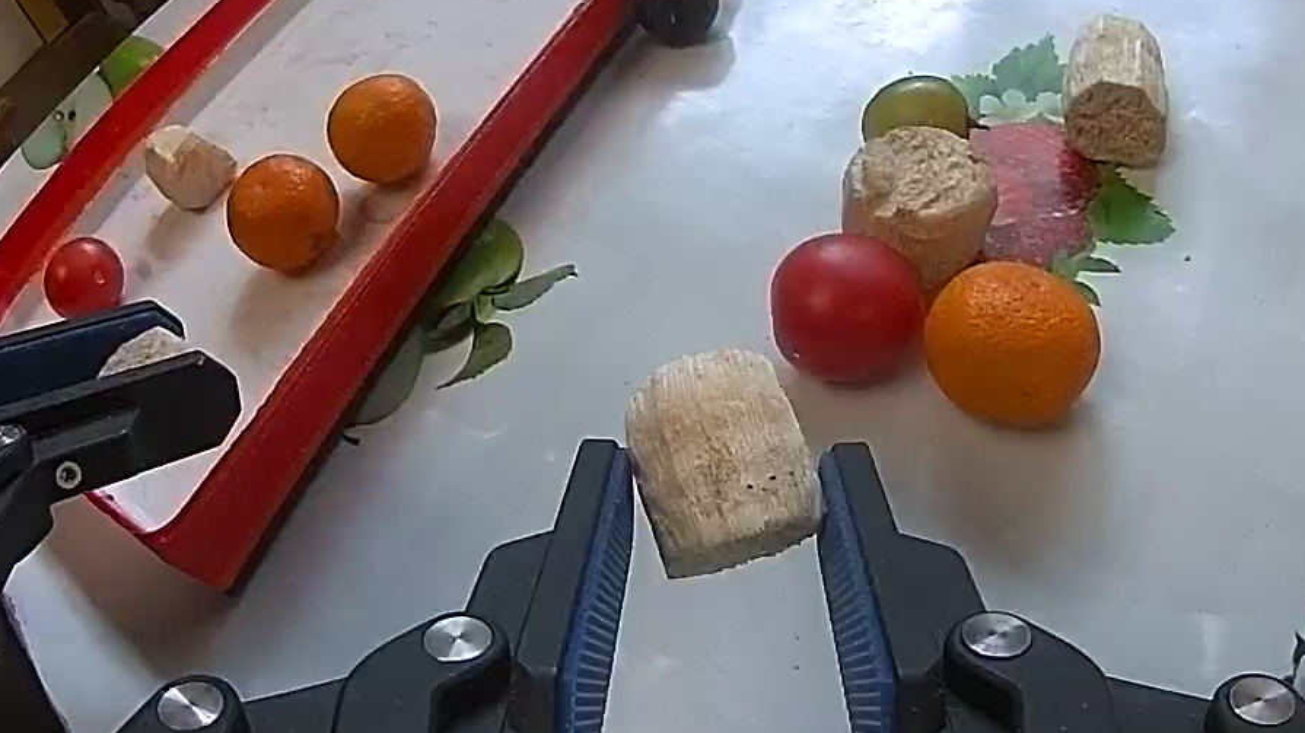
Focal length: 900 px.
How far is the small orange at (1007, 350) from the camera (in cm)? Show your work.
Actual size ≈ 3.1 cm
Opposite edges: (981, 417), (1040, 269)
Size in pixels = √((1040 − 981)² + (417 − 269)²) = 159 px
Distance = focal length × actual size / size in pixels = 900 × 3.1 / 159 = 17.5 cm
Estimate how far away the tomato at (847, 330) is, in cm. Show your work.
Actual size ≈ 3.2 cm
Opposite edges: (847, 233), (847, 383)
Size in pixels = 383 − 233 = 150 px
Distance = focal length × actual size / size in pixels = 900 × 3.2 / 150 = 19.2 cm
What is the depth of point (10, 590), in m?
0.205
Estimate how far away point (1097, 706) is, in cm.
6.6
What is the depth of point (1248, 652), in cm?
13.5
